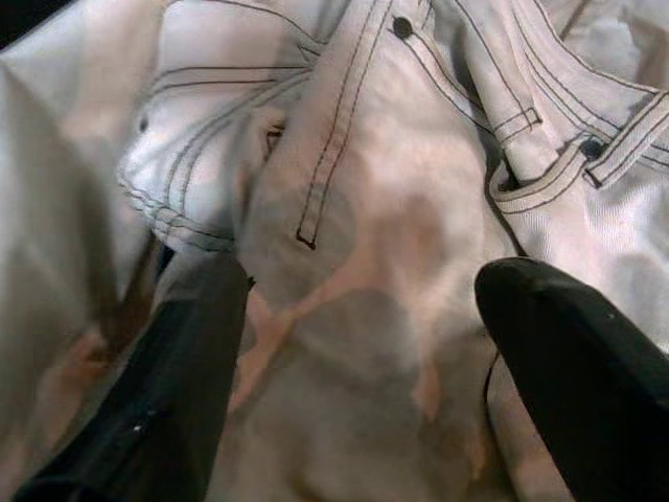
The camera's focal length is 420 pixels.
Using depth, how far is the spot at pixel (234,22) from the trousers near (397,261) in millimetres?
Approximately 100mm
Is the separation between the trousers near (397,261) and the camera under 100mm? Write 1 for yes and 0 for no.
0
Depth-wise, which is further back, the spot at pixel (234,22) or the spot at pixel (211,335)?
The spot at pixel (234,22)
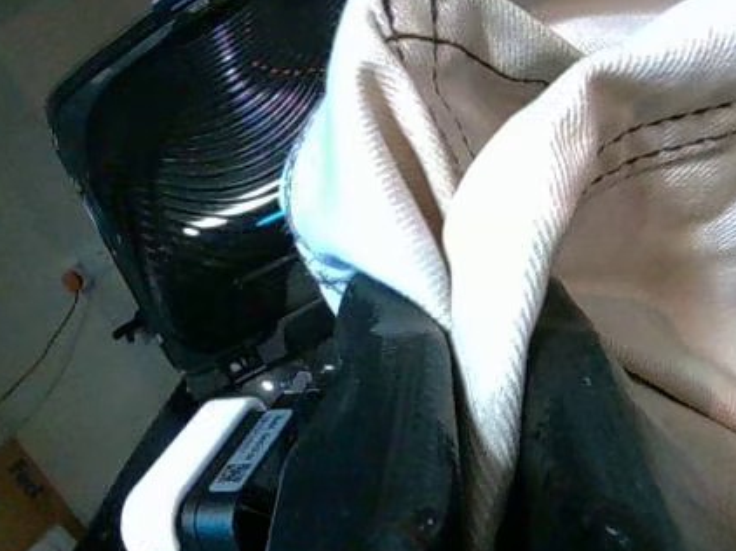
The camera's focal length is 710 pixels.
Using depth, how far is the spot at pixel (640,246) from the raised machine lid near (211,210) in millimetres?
Approximately 705mm
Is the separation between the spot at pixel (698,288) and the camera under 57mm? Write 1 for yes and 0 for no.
0
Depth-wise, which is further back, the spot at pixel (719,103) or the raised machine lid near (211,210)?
The raised machine lid near (211,210)
